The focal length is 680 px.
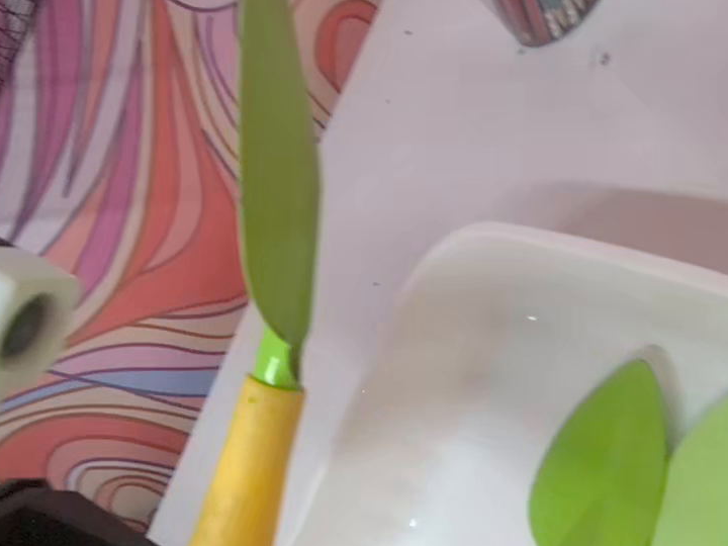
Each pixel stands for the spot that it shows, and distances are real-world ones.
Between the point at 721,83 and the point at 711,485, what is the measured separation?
0.20 meters

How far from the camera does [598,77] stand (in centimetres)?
43.1

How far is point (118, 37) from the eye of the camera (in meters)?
0.64

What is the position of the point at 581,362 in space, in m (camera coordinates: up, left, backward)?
(-0.045, -0.117, -0.351)

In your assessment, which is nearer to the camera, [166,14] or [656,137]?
[656,137]

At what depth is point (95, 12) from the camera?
63.0 cm

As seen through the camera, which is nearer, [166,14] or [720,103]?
[720,103]

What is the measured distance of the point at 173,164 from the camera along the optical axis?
0.68 meters

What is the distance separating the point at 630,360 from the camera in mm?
328

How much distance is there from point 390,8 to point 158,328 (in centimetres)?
37.1

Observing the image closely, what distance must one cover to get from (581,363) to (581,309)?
0.03 metres

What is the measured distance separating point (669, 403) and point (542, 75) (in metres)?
0.25

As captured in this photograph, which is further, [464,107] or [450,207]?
[464,107]

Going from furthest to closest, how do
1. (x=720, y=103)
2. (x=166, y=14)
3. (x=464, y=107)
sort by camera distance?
1. (x=166, y=14)
2. (x=464, y=107)
3. (x=720, y=103)

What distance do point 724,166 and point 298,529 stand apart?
0.931 feet

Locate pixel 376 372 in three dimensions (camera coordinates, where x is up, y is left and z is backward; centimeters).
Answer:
(-5.1, -0.8, -36.5)

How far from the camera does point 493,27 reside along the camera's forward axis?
21.17 inches

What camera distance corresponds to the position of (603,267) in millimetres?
290

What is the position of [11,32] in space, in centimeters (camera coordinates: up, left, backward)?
(17.7, 27.8, -59.1)

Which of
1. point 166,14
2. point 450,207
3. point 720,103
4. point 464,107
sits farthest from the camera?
point 166,14

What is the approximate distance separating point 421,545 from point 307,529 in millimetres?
72

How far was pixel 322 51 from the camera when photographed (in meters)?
0.74

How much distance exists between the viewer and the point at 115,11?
63.8cm
